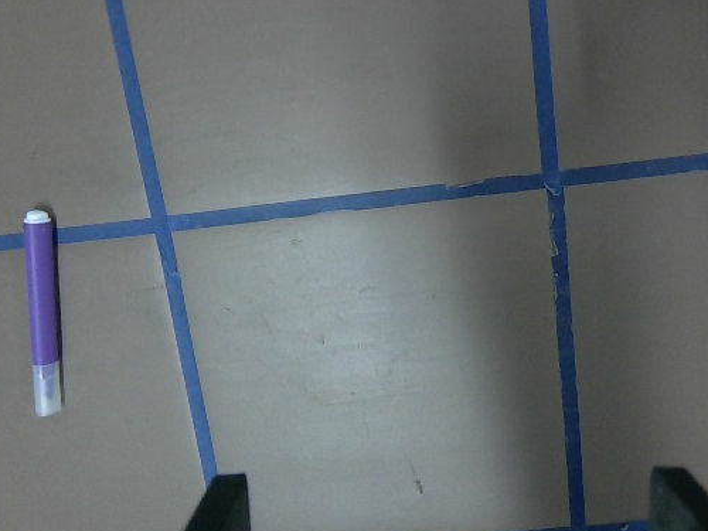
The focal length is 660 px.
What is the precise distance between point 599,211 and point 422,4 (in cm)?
15.9

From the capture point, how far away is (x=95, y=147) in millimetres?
406

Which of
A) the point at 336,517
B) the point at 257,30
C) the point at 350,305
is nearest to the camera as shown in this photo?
the point at 257,30

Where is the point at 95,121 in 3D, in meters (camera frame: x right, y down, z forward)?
(-0.155, -0.087, 0.402)

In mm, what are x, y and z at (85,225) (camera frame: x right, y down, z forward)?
(-166, -25, 419)

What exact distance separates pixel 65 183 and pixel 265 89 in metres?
0.14

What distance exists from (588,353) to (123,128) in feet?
1.04

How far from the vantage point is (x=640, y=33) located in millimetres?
356

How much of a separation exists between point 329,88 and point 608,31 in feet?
0.53

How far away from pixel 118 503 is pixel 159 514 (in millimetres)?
29

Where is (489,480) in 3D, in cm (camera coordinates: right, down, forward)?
(9.0, 14.3, 43.4)

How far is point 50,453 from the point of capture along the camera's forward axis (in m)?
0.46

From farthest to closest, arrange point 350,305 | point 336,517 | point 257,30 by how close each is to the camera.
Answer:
1. point 336,517
2. point 350,305
3. point 257,30

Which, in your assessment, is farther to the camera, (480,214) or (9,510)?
(9,510)

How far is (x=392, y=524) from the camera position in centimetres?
44.9

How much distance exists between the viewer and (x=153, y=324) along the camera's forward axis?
43.1cm

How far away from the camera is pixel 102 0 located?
38.4 cm

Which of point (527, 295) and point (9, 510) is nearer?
point (527, 295)

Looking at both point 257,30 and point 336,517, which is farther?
point 336,517

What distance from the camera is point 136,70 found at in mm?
392

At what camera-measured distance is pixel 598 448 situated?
42.0cm

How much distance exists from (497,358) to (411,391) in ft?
0.20

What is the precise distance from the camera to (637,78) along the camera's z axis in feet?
1.19
